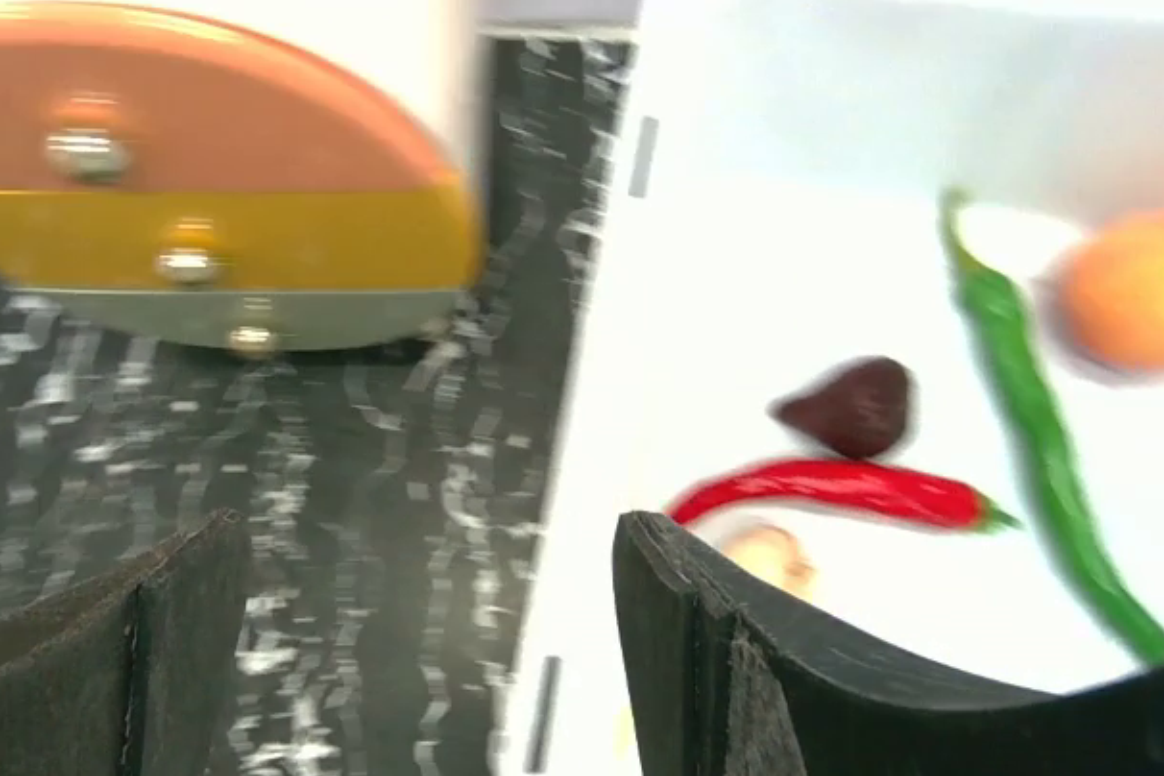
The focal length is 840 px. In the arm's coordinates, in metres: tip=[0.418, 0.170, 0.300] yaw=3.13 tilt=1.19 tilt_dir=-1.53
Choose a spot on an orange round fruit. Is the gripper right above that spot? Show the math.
Orange round fruit: at (1161, 298)
Going straight down, the gripper lands at: (522, 637)
Error right in the picture ≈ 0.292 m
Error up in the picture ≈ 0.136 m
Picture right, in the arm's axes = (cos(yaw), sin(yaw)) = (cos(3.13), sin(3.13)) = (-1.000, 0.012)
Picture up, in the arm's axes = (-sin(yaw), cos(yaw)) = (-0.012, -1.000)
Move = error right * picture right + error up * picture up = 0.292 * (-1.000, 0.012) + 0.136 * (-0.012, -1.000) = (-0.294, -0.132) m
Goal = tip + move = (0.418, 0.170) + (-0.294, -0.132) = (0.124, 0.038) m
Distance to move = sqrt((-0.294)^2 + (-0.132)^2) = 0.322 m
Lined up (within 0.02 m)? 0.322 >= 0.02, so no
